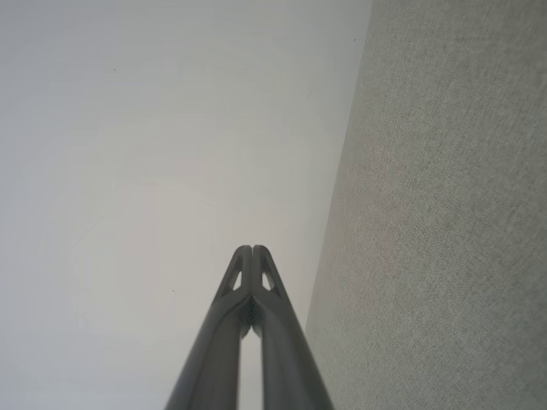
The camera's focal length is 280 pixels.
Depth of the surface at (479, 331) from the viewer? 15.5cm
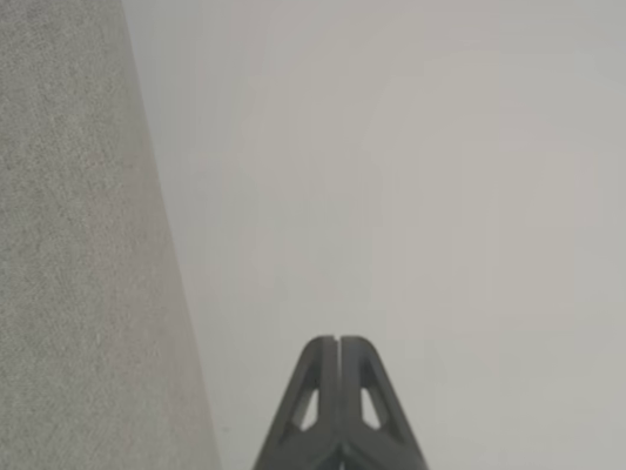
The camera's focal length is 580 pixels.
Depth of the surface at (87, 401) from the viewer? 27.5cm
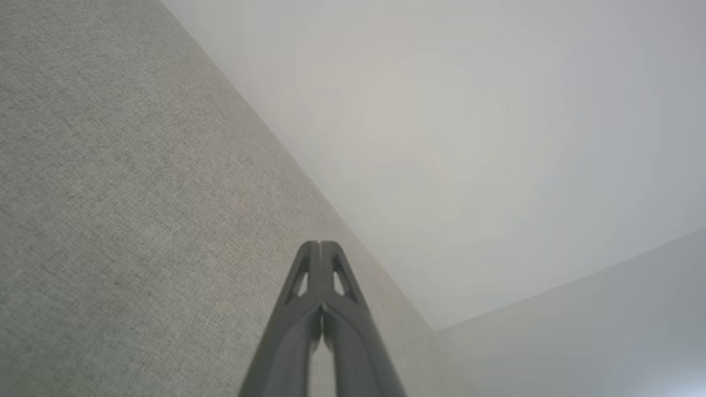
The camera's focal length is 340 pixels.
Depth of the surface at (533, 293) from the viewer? 82.0cm
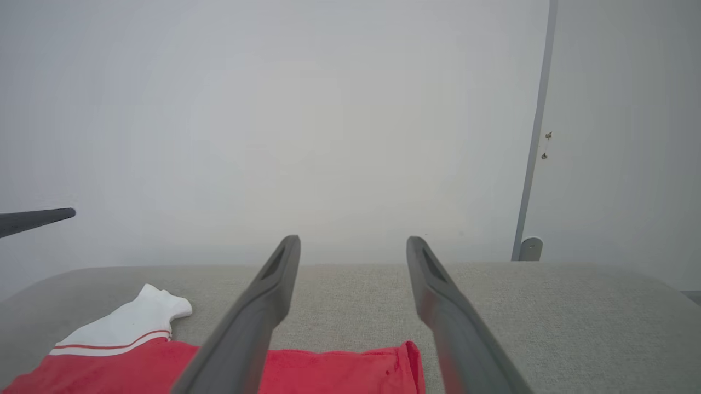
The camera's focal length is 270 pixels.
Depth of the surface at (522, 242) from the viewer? 57.6cm
